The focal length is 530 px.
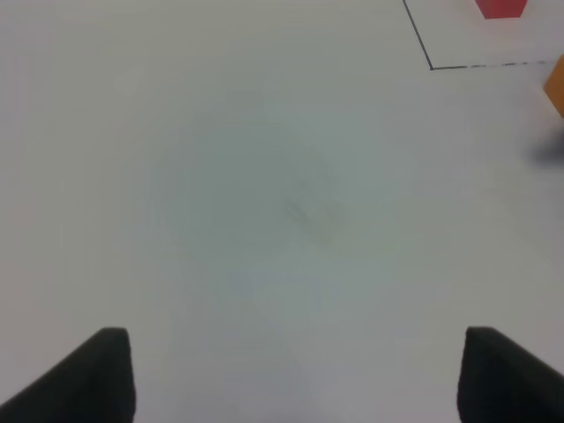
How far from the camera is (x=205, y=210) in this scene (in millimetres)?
347

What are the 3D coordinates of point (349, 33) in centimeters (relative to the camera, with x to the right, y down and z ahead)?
(5.7, -14.8, 45.4)

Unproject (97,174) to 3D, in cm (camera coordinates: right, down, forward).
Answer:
(-12.3, -2.3, 36.2)

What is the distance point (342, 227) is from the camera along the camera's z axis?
1.120 ft

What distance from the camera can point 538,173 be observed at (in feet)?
1.22

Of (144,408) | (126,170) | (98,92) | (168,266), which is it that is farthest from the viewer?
(98,92)

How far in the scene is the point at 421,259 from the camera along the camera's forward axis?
33.0 cm

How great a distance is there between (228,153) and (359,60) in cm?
14.2

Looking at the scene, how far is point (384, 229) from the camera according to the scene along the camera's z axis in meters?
0.34

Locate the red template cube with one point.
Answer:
(501, 8)

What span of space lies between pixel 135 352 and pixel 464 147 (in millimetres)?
259

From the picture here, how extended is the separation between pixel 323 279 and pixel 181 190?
11.2cm

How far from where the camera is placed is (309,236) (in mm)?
337

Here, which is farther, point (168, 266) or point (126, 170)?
point (126, 170)

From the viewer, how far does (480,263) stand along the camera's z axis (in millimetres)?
330

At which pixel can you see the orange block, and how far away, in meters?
(557,85), 0.414 meters

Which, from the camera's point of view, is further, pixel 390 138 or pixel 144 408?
pixel 390 138

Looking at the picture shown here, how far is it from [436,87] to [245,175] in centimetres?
17.1

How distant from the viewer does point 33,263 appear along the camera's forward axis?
32.3 centimetres
